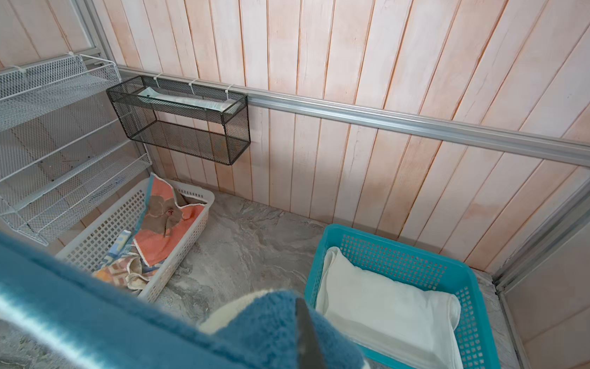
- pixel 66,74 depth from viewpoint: 575 millimeters
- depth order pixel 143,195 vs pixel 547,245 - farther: pixel 143,195
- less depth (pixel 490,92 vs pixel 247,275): pixel 490,92
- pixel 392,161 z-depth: 605 millimeters
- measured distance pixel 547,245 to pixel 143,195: 1077 millimeters
